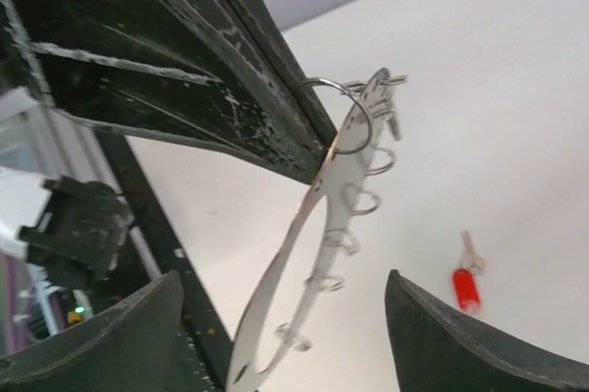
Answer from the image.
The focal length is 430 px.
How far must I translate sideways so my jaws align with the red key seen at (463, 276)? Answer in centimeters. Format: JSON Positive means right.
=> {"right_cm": 19}
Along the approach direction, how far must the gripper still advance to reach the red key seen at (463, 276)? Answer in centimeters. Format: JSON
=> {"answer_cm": 17}
